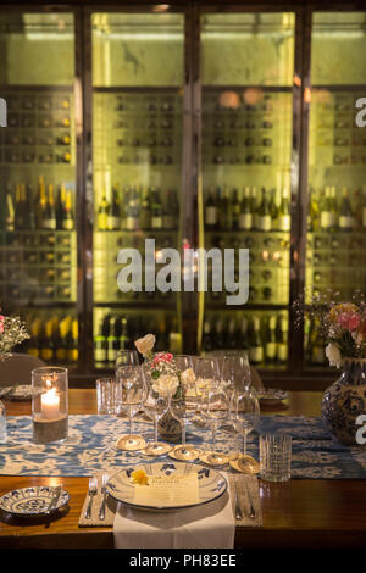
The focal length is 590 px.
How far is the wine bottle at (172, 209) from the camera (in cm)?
381.1
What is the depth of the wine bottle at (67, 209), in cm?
385.9
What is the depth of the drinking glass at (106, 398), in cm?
181.5
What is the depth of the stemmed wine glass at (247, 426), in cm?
148.0
